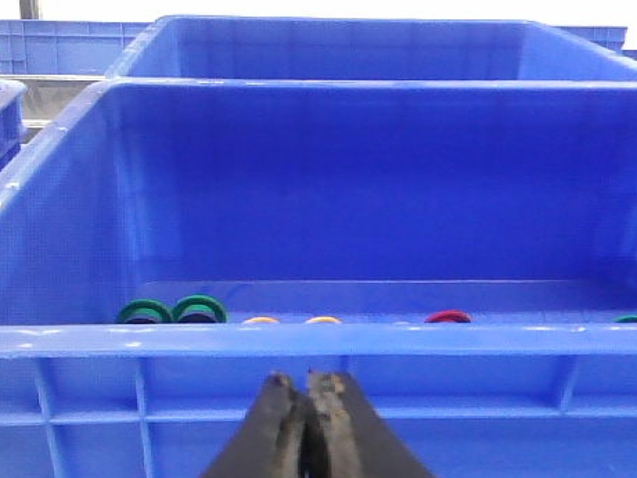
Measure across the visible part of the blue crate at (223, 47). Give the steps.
Actual size: about 41.5 cm
Edge pixels: (129, 46), (607, 52)
Size in the image = sqrt((607 - 129)^2 + (52 - 46)^2) = 478 px
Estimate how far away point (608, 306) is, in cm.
51.7
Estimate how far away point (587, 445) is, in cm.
22.8
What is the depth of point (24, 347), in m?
0.193
